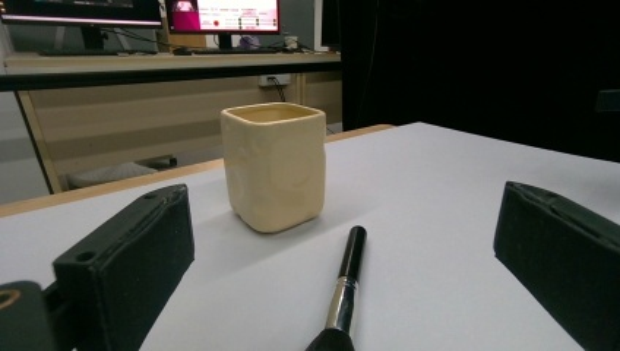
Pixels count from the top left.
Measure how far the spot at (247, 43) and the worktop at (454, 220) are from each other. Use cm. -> The distance separating the spot at (247, 43) and the worktop at (454, 220) is roughly 197.5 cm.
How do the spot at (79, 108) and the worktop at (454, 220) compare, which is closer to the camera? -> The nearer to the camera, of the spot at (79, 108) and the worktop at (454, 220), is the worktop at (454, 220).
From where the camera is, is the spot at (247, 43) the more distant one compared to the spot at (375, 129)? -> Yep
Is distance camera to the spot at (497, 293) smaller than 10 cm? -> Nope
